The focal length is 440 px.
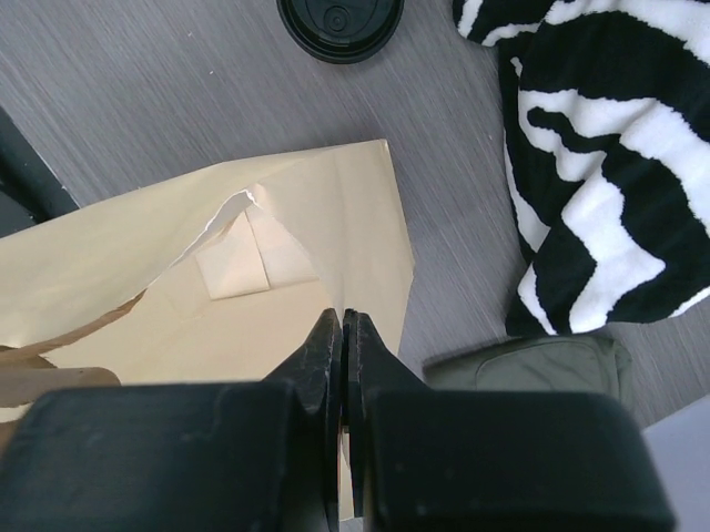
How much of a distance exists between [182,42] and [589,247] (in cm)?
38.9

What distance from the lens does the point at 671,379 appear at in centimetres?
52.0

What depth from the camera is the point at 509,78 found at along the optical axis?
1.258 feet

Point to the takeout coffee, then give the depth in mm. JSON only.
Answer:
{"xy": [338, 17], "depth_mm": 290}

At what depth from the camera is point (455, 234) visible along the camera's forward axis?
44.6 cm

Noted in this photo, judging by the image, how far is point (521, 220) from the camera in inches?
16.72

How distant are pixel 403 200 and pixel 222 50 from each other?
0.213 meters

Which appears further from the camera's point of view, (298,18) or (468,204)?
(468,204)

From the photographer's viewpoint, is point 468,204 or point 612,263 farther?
point 468,204

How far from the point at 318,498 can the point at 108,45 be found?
434mm

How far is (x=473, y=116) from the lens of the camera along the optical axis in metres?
0.417

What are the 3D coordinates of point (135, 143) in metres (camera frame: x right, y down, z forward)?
(-0.202, -0.112, 0.394)

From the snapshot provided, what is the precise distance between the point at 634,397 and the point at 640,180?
320 mm

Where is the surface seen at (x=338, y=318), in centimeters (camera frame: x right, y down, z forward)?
(-0.5, 1.6, 12.8)

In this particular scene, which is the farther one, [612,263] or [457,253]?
[457,253]

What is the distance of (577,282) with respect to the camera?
1.267 feet

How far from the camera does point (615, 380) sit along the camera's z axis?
46.8cm

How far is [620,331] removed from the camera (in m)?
0.494
